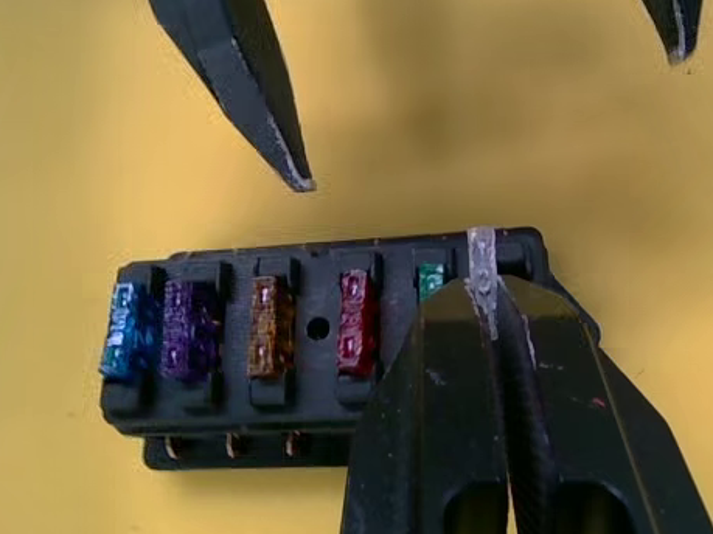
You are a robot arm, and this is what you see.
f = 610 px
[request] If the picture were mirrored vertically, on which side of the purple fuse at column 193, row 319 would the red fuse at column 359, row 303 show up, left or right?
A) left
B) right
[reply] B)
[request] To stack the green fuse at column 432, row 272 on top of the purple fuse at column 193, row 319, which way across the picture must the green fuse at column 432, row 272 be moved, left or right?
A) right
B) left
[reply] B)
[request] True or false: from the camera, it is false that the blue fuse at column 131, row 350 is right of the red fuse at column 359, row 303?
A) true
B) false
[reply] A)
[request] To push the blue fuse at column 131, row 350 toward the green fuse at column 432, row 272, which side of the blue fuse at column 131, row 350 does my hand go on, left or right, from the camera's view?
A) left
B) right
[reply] A)
